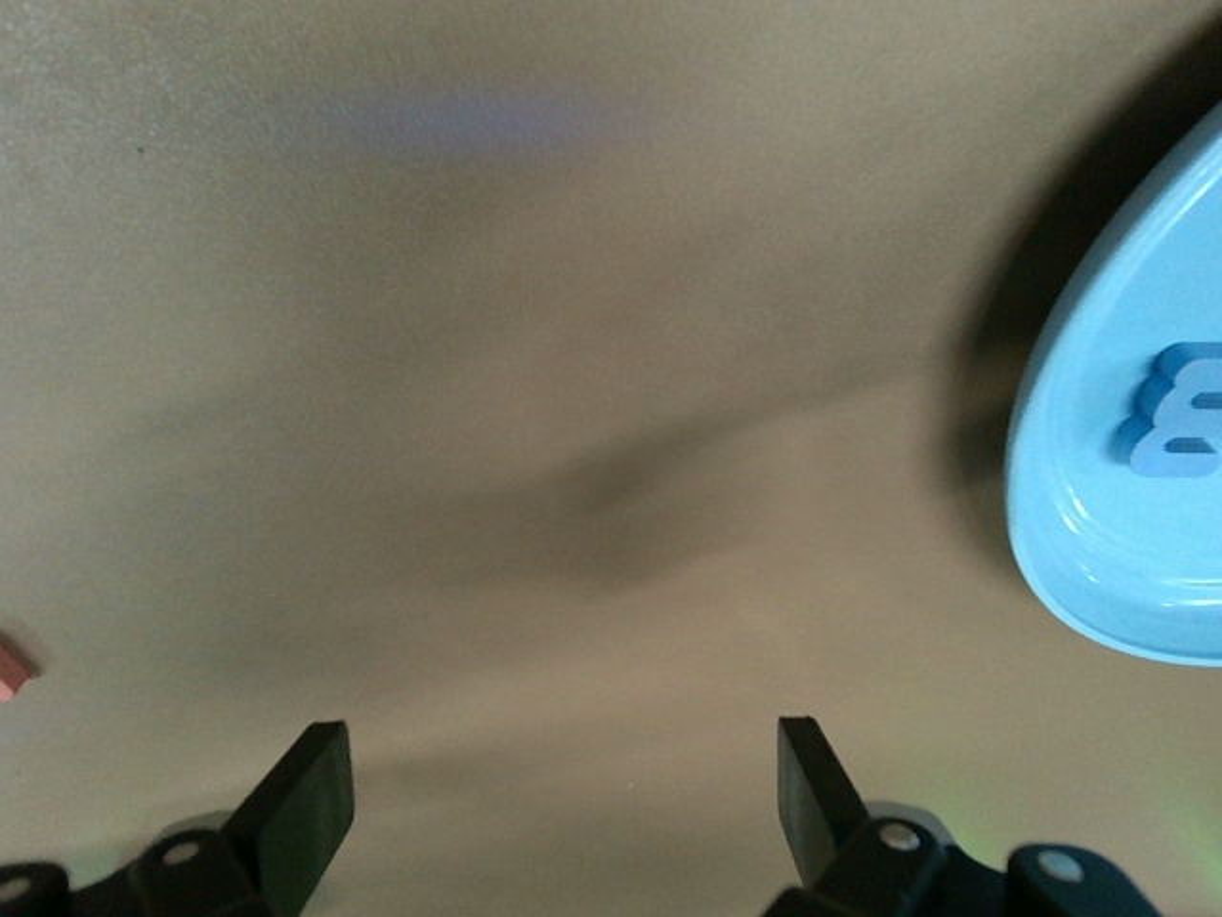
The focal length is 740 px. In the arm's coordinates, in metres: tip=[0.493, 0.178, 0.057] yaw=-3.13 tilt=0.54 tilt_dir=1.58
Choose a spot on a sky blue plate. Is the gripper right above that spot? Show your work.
Sky blue plate: pixel (1127, 554)
Going straight down, the gripper lands at: (574, 539)
Error right in the picture ≈ 0.159 m
Error up in the picture ≈ -0.004 m
Picture right, in the arm's axes = (cos(yaw), sin(yaw)) = (cos(-3.13), sin(-3.13)) = (-1.000, -0.012)
Picture up, in the arm's axes = (-sin(yaw), cos(yaw)) = (0.012, -1.000)
Move = error right × picture right + error up × picture up = 0.159 × (-1.000, -0.012) + (-0.004) × (0.012, -1.000) = (-0.159, 0.002) m
Target = tip + move = (0.493, 0.178) + (-0.159, 0.002) = (0.334, 0.180) m
Length of the move = √((-0.159)² + 0.002²) = 0.159 m
Lined up (within 0.02 m)? 0.159 ≥ 0.02, so no
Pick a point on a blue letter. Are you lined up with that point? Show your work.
Blue letter: pixel (1179, 411)
Going straight down, the gripper lands at: (574, 539)
Error right in the picture ≈ 0.150 m
Error up in the picture ≈ 0.047 m
Picture right, in the arm's axes = (cos(yaw), sin(yaw)) = (cos(-3.13), sin(-3.13)) = (-1.000, -0.012)
Picture up, in the arm's axes = (-sin(yaw), cos(yaw)) = (0.012, -1.000)
Move = error right × picture right + error up × picture up = 0.150 × (-1.000, -0.012) + 0.047 × (0.012, -1.000) = (-0.149, -0.049) m
Target = tip + move = (0.493, 0.178) + (-0.149, -0.049) = (0.344, 0.129) m
Length of the move = √((-0.149)² + (-0.049)²) = 0.157 m
Lined up (within 0.02 m)? 0.157 ≥ 0.02, so no
